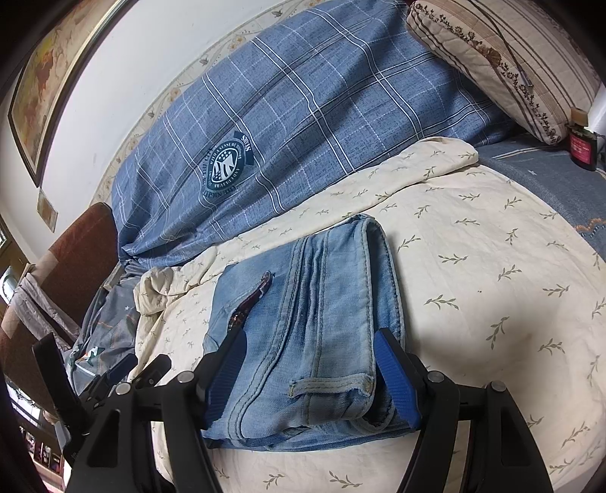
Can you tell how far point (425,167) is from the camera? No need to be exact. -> 27 centimeters
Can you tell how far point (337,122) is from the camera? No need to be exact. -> 37 centimeters
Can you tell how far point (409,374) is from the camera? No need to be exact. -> 8 centimeters
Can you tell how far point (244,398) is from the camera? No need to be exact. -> 14 centimeters
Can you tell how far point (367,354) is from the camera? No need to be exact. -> 14 centimeters
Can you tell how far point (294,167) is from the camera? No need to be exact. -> 42 centimeters
